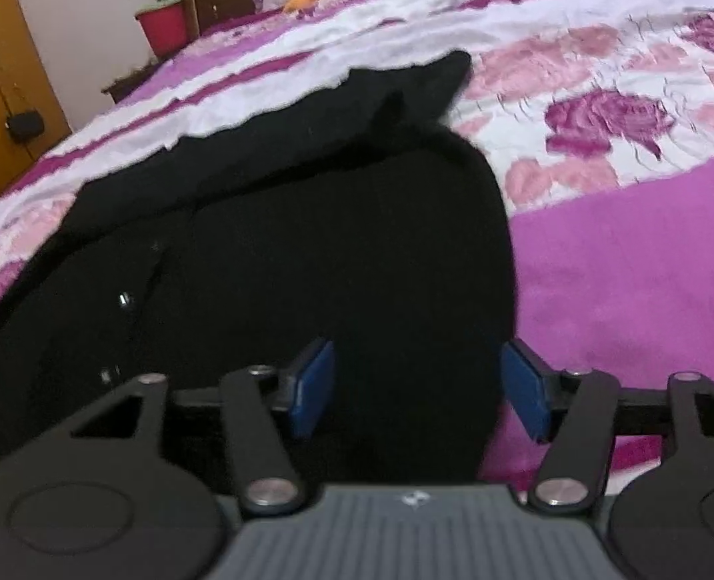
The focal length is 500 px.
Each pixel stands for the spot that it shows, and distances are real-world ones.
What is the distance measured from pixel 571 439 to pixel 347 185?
0.270 m

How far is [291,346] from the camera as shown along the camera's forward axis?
227mm

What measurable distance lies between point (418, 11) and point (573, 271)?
0.698 m

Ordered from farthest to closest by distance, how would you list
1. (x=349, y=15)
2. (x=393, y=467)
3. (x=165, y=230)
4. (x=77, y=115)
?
1. (x=77, y=115)
2. (x=349, y=15)
3. (x=165, y=230)
4. (x=393, y=467)

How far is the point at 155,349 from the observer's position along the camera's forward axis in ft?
0.843

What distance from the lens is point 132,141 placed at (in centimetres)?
63.2

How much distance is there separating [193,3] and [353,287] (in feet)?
7.619

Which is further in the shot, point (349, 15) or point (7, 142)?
point (7, 142)

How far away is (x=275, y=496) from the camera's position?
61 millimetres

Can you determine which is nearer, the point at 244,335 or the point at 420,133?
the point at 244,335

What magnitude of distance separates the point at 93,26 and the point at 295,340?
110.72 inches

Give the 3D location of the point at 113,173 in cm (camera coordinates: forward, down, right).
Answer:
(52.3, -12.7, -29.1)

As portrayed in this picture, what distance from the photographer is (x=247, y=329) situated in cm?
24.4

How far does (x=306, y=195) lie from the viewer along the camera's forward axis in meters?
0.324

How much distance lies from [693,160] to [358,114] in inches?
10.57

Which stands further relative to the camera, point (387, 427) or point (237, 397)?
point (387, 427)

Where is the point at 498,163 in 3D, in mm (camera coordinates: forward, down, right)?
(283, -76, 85)

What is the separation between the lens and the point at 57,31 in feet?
7.172

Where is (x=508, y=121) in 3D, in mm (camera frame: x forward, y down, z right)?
(314, -115, 103)

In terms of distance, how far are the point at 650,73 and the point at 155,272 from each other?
39.8 cm

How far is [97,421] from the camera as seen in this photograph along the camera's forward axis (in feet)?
0.261

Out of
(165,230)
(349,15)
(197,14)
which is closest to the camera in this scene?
(165,230)

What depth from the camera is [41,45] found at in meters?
2.236
